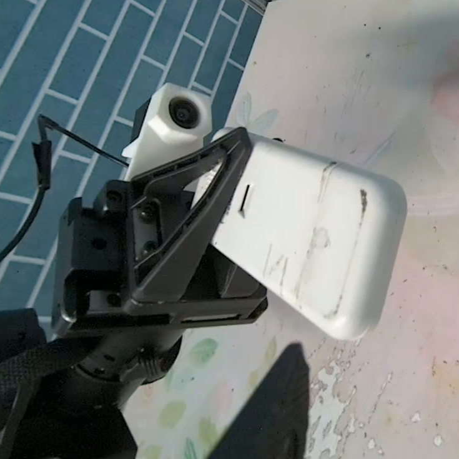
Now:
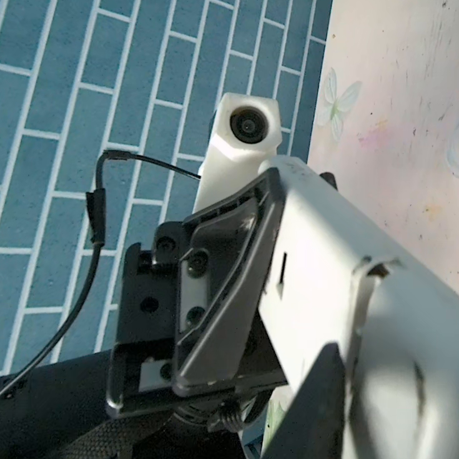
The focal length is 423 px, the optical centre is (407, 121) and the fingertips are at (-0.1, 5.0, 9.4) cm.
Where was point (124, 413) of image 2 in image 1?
[72, 330]
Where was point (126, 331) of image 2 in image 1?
[79, 260]
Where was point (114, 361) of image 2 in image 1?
[66, 286]
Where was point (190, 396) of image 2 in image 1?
[136, 317]
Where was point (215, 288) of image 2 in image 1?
[168, 226]
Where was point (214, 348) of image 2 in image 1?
[173, 267]
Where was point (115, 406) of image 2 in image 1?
[69, 320]
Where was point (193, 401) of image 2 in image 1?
[130, 330]
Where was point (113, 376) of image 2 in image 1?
[65, 298]
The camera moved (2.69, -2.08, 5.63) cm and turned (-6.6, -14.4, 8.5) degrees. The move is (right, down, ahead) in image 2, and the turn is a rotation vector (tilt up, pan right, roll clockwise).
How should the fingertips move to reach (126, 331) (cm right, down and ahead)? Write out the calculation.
Match in image 1: (79, 260)
Lens distortion: small
Corrected for the turn = (79, 260) rotated by (6.6, 14.4, -8.5) degrees = (247, 225)
Shift in x = 247 − 126 = 121 px
Pixels from centre = 247 − 407 = -160 px
Depth = (focal length × move right − pixels from centre × move ahead) ÷ shift = (423 × 2.69 − (-160) × 5.63) ÷ 121 = (1137.87 − (-900.8)) ÷ 121 = 2038.67 ÷ 121 = 16.8 cm
Right of the camera ≈ -11.2 cm
Down from the camera ≈ 7.8 cm
Offset = (right, down, depth) − fingertips = (-11.2, 7.8, 16.8) − (-0.1, 5.0, 9.4) = (-11.1, 2.8, 7.4) cm
Would the fingertips close on that exact spot? no
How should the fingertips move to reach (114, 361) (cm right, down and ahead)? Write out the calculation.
Match in image 1: (66, 286)
Lens distortion: small
Corrected for the turn = (66, 286) rotated by (6.6, 14.4, -8.5) degrees = (242, 246)
Shift in x = 242 − 114 = 128 px
Pixels from centre = 242 − 407 = -165 px
Depth = (focal length × move right − pixels from centre × move ahead) ÷ shift = (423 × 2.69 − (-165) × 5.63) ÷ 128 = (1137.87 − (-928.95)) ÷ 128 = 2066.82 ÷ 128 = 16.1 cm
Right of the camera ≈ -11.2 cm
Down from the camera ≈ 8.5 cm
Offset = (right, down, depth) − fingertips = (-11.2, 8.5, 16.1) − (-0.1, 5.0, 9.4) = (-11.1, 3.5, 6.7) cm
Would the fingertips close on that exact spot? no
